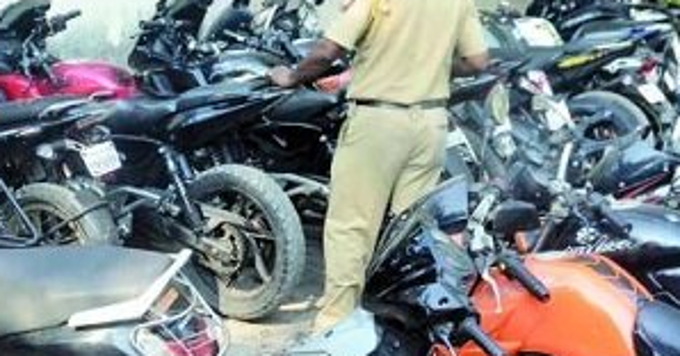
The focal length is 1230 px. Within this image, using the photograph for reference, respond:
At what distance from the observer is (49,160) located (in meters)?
5.27

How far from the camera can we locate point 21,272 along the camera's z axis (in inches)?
149

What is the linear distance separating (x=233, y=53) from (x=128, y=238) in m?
1.92

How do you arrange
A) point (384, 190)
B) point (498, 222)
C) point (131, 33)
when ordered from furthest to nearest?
point (131, 33) > point (384, 190) > point (498, 222)

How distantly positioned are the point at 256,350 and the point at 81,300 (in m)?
1.63

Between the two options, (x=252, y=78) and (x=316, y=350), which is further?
(x=252, y=78)

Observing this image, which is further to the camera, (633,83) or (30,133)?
(633,83)

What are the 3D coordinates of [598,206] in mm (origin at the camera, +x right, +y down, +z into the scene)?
(807, 89, 3804)

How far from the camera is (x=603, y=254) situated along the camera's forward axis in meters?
3.79

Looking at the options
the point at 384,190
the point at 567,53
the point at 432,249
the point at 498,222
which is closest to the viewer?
the point at 432,249

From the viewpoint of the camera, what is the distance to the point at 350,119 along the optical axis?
4.98 metres

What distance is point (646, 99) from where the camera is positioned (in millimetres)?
7663

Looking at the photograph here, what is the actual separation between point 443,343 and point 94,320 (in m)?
1.20

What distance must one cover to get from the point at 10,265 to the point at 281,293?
5.48 ft

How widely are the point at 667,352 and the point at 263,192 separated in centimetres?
235

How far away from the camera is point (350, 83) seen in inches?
198

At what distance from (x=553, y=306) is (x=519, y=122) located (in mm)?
2853

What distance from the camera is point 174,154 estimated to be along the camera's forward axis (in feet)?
18.0

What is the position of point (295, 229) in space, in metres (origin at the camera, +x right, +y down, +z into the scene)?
(-0.19, 0.22, 5.21)

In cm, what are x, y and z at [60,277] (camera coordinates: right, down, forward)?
(-85, 30, 374)

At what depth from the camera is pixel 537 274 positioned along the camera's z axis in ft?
11.4

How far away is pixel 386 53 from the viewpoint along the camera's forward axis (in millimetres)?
4839

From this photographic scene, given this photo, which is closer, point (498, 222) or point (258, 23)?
point (498, 222)
